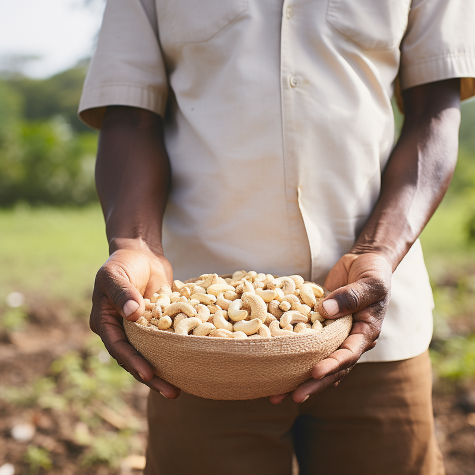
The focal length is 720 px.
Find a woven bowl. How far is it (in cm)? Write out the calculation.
Location: (236, 360)
Edges: (146, 360), (341, 344)
Size in pixels = √((341 - 146)² + (360 - 344)²) = 196 px
Real size ≈ 20.7 cm
Depth = focal length · real size / size in pixels = 720 · 20.7 / 196 = 76.0 cm
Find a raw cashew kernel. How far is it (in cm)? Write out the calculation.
Location: (256, 306)
Edges: (246, 292), (265, 320)
Size in pixels = √((265 - 246)² + (320 - 292)²) = 34 px
Real size ≈ 4.0 cm
Depth = focal length · real size / size in pixels = 720 · 4.0 / 34 = 84.7 cm
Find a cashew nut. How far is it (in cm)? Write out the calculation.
Location: (180, 309)
Edges: (165, 309), (195, 310)
Size in pixels = √((195 - 165)² + (310 - 309)²) = 30 px
Real size ≈ 3.4 cm
Depth = focal length · real size / size in pixels = 720 · 3.4 / 30 = 81.6 cm
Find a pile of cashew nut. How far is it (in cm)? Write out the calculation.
Location: (236, 306)
Edges: (145, 308), (318, 304)
Size in pixels = √((318 - 145)² + (308 - 304)²) = 173 px
Real size ≈ 20.2 cm
Depth = focal length · real size / size in pixels = 720 · 20.2 / 173 = 84.1 cm
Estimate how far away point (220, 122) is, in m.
0.910
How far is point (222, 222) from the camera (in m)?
0.931
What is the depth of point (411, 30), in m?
0.949
